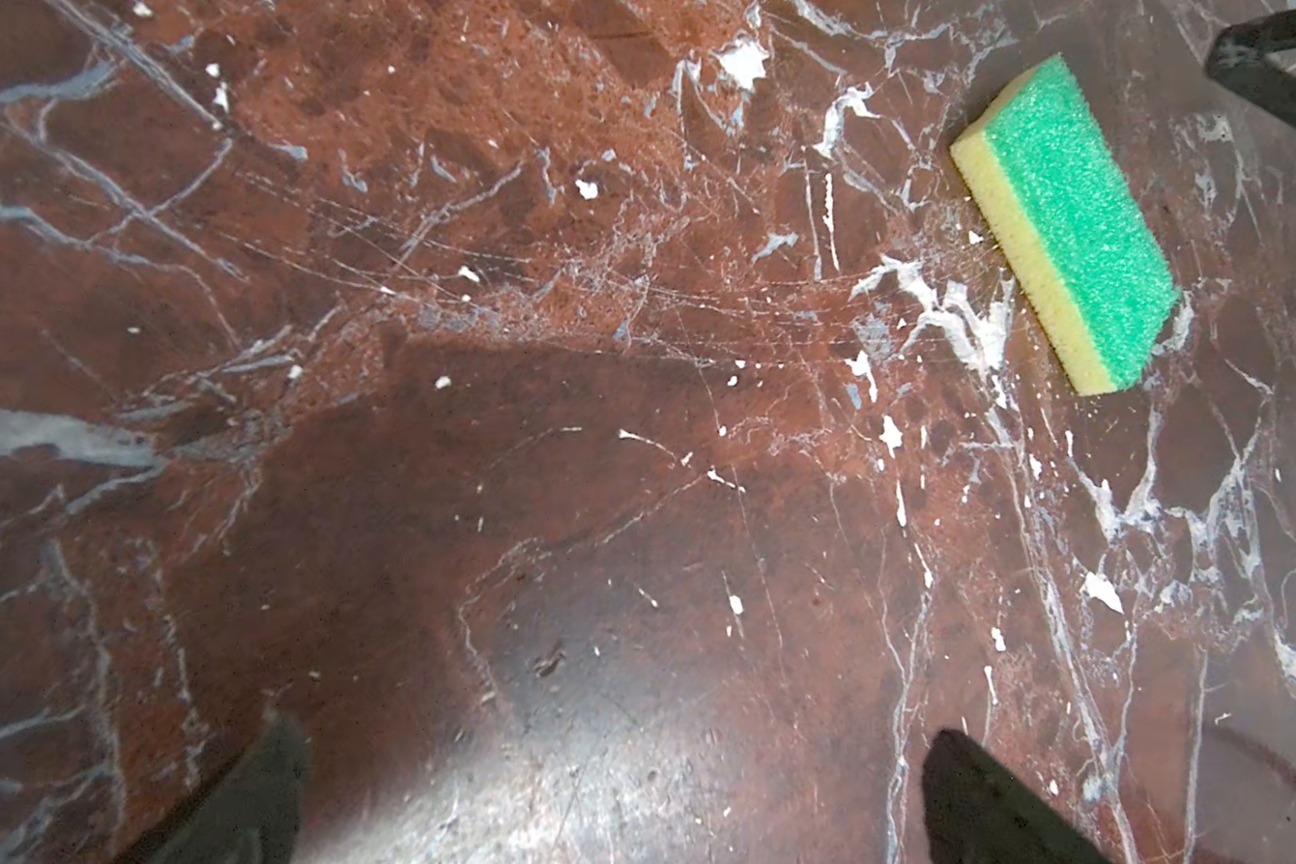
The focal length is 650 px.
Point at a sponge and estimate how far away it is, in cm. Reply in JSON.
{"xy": [1034, 162], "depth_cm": 25.3}
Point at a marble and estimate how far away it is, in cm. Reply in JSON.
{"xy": [358, 311], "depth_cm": 14.4}
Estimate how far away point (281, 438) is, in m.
0.13
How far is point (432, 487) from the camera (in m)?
0.15
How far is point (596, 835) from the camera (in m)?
0.15
